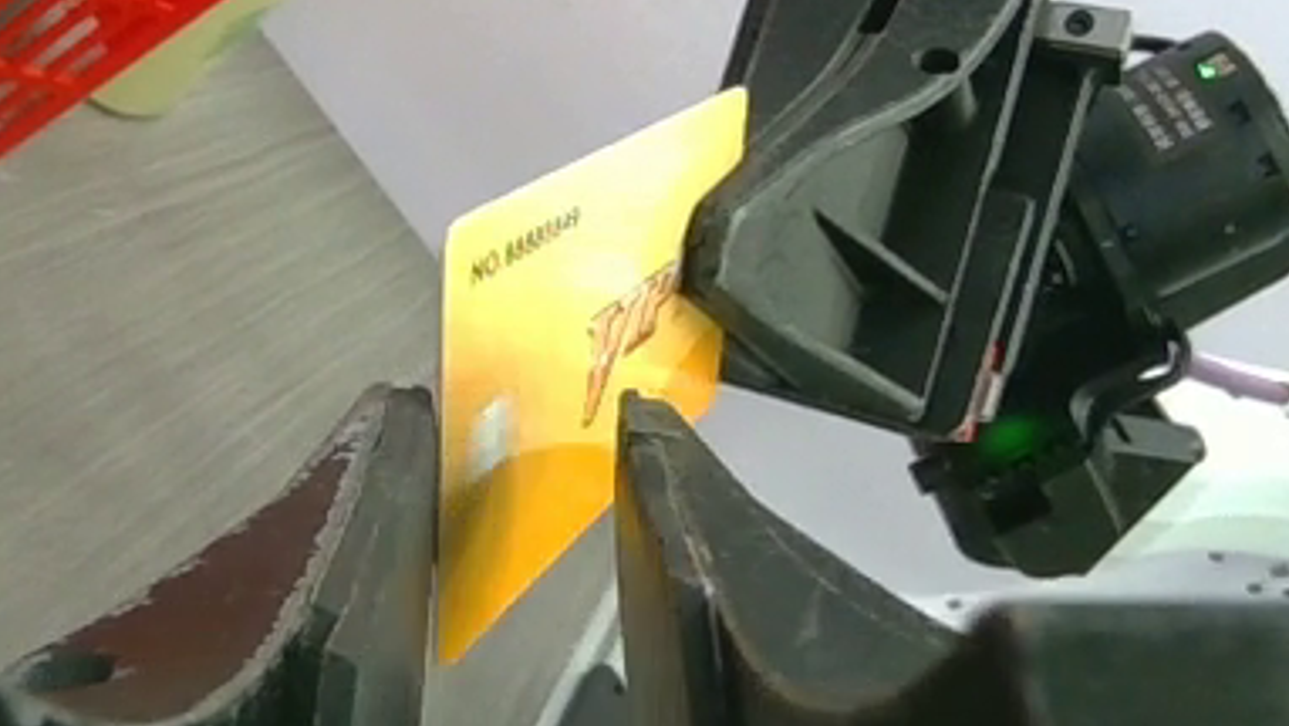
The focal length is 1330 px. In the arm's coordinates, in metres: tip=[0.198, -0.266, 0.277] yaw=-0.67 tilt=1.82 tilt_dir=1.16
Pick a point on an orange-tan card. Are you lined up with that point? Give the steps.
Orange-tan card: at (565, 312)
Going straight down, the gripper lands at: (502, 436)
Offset right in the picture ≈ 0.001 m
Offset up in the picture ≈ 0.018 m
Picture right, in the arm's axes = (cos(yaw), sin(yaw)) = (cos(-0.67), sin(-0.67)) = (0.784, -0.621)
Picture up, in the arm's axes = (-sin(yaw), cos(yaw)) = (0.621, 0.784)
Move = offset right * picture right + offset up * picture up = 0.001 * (0.784, -0.621) + 0.018 * (0.621, 0.784) = (0.012, 0.013) m
Goal = tip + move = (0.198, -0.266) + (0.012, 0.013) = (0.210, -0.253) m
Length of the move = sqrt(0.012^2 + 0.013^2) = 0.018 m
Lined up (within 0.02 m)? 0.018 < 0.02, so yes
